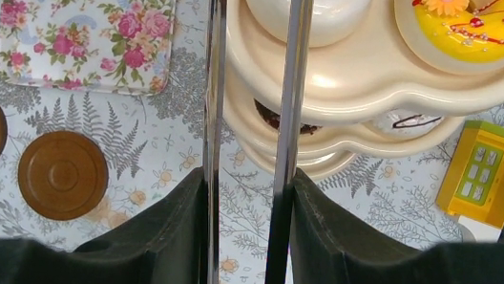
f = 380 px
Assuming x increases rightward, does the round brown saucer at (63, 172) have a smaller x-coordinate than the image's centre pixel?

yes

Which side of the round brown saucer at (63, 172) would you tap to send it away from the middle of the picture, right or left?

right

